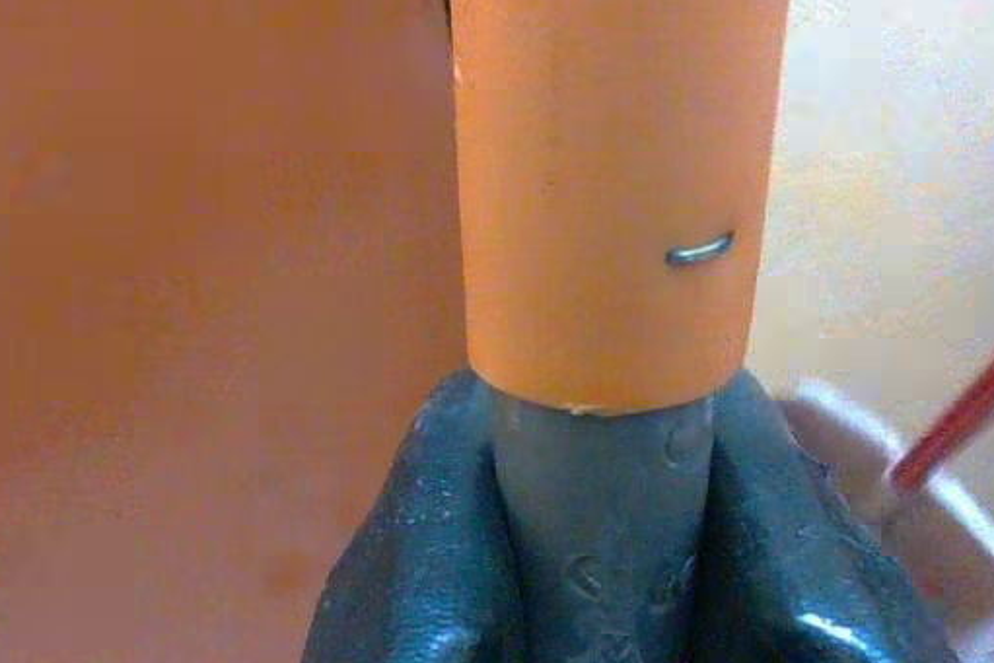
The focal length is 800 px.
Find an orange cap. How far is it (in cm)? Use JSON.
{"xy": [674, 72], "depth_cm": 5.4}
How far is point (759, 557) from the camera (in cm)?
6.2
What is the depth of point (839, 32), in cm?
52.5
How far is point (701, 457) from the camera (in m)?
0.07
